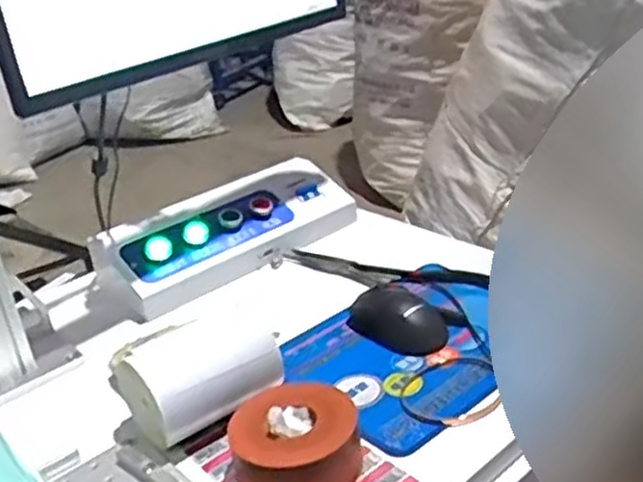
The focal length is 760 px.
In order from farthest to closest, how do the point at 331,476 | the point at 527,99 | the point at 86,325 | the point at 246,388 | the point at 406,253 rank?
the point at 527,99, the point at 406,253, the point at 86,325, the point at 246,388, the point at 331,476

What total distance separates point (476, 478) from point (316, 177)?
0.557m

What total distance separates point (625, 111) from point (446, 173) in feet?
1.288

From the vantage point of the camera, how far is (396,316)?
74.6 centimetres

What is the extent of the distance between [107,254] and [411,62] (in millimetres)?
2205

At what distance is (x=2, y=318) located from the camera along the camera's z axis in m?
0.741

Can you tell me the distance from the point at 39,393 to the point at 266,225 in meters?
0.328

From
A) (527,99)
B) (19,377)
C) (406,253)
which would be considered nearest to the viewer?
(19,377)

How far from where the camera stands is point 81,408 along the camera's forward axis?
2.361ft

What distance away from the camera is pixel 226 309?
826mm

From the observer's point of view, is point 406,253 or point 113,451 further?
point 406,253

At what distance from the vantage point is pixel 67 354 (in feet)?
2.602

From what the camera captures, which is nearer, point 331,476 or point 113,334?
point 331,476

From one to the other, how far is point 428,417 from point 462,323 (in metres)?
0.150

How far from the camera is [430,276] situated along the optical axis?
86.9cm

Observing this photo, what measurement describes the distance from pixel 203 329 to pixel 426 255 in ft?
1.161

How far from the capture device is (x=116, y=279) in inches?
34.22

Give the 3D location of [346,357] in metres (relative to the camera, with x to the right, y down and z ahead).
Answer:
(0.024, 0.112, 0.735)

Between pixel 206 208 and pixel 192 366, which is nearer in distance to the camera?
pixel 192 366

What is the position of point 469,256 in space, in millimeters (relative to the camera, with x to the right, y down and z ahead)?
(189, 20, 963)

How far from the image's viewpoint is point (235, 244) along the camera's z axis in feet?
3.036

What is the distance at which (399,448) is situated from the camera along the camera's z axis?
610mm

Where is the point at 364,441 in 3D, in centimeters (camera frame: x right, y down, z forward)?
(3.5, 16.2, 62.3)
